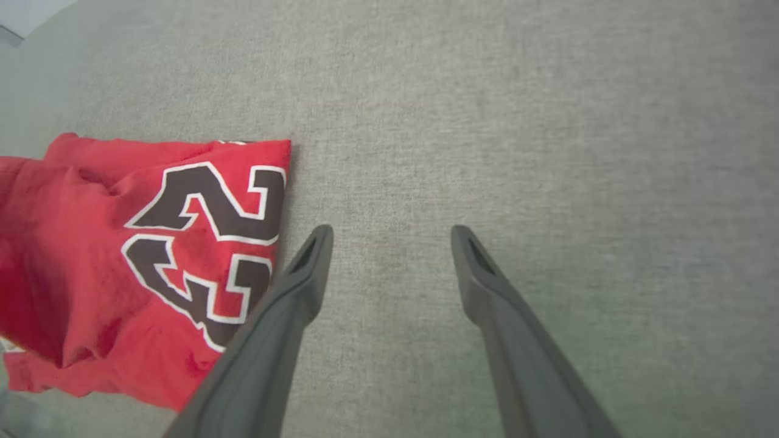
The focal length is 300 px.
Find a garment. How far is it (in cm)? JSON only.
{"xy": [139, 221], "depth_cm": 14.7}
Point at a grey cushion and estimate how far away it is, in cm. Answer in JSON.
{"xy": [558, 123], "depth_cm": 12.9}
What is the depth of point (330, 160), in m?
0.155
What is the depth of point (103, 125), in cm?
22.9
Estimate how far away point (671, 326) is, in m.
0.104
